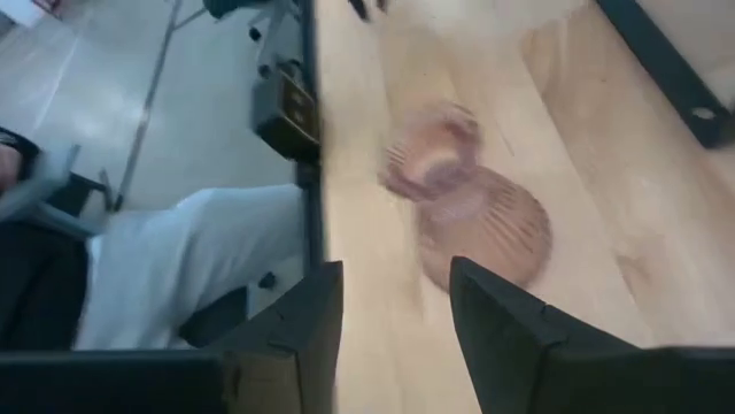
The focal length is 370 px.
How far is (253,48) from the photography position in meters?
2.09

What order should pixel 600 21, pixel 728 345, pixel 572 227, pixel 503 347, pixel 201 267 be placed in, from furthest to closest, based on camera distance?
pixel 201 267, pixel 600 21, pixel 572 227, pixel 728 345, pixel 503 347

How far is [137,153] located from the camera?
7.275ft

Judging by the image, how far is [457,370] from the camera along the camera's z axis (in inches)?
7.07

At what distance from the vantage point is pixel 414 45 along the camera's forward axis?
28.7cm

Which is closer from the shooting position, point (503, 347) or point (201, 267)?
point (503, 347)

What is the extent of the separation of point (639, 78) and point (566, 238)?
9.8cm

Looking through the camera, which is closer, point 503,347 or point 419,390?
point 503,347

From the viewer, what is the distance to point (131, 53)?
2.98m

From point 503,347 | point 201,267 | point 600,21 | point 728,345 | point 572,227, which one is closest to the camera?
point 503,347

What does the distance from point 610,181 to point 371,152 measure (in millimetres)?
144

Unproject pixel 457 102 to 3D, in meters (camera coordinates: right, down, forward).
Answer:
(0.061, -0.070, 0.246)

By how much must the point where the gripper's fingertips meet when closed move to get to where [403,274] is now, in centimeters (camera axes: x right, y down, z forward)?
(1.2, 1.9, 10.4)

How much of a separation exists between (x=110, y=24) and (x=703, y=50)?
4586 millimetres

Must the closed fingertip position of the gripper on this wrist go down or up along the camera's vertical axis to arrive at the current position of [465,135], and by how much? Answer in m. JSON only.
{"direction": "up", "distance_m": 0.065}

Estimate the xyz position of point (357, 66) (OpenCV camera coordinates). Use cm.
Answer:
(-0.6, -11.8, 30.8)

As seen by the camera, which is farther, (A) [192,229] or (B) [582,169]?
(A) [192,229]

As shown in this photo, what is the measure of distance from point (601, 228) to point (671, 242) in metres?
0.03

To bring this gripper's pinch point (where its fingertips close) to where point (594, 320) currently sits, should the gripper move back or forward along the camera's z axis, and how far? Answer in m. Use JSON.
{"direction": "forward", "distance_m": 0.054}

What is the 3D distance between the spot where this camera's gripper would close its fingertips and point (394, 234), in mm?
118

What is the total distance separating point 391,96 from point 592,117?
0.437 feet

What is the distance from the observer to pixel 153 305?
22.86 inches

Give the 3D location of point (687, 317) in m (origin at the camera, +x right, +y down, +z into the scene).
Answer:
(0.130, 0.044, 0.149)

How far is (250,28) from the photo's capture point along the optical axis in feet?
7.23

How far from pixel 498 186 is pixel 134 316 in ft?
1.93

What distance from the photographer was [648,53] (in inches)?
7.85

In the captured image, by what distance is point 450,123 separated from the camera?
0.789 ft
